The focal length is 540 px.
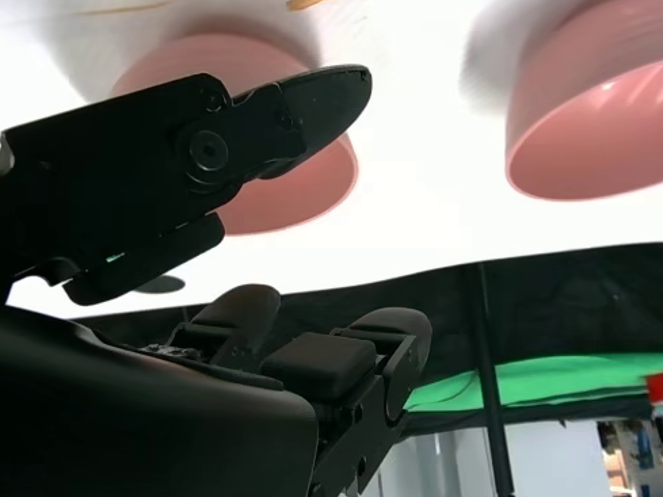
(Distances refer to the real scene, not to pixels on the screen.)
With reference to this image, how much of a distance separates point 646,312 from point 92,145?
847mm

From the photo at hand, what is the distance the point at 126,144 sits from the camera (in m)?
0.082

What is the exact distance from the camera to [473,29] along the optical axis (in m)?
0.251

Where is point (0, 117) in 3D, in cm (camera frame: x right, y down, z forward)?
(-16.3, -6.5, 26.4)

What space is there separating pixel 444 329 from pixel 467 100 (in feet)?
1.826

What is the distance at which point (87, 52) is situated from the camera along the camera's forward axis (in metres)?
0.234

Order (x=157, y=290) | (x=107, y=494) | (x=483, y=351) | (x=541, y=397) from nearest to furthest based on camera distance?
1. (x=107, y=494)
2. (x=157, y=290)
3. (x=483, y=351)
4. (x=541, y=397)

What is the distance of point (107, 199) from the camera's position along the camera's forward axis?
3.17 inches

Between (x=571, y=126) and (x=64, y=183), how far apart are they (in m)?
0.288

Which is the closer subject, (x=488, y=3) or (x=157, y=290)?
(x=488, y=3)

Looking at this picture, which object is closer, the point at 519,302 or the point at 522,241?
the point at 522,241

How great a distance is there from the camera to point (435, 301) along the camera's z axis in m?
0.813

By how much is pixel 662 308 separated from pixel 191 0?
0.784 metres

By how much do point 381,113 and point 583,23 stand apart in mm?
107

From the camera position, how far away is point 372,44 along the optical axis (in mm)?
252

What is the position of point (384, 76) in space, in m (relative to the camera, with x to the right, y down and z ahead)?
(0.027, -0.086, 0.273)

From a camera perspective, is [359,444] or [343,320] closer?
[359,444]

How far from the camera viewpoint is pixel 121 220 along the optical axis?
8.2 cm

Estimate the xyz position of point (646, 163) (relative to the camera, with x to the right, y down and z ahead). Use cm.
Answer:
(17.2, -4.7, 29.2)

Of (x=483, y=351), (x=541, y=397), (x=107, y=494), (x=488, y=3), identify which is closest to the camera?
(x=107, y=494)

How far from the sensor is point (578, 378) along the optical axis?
32.49 inches

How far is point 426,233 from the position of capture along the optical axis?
1.528 feet

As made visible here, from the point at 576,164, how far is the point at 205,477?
0.288 meters
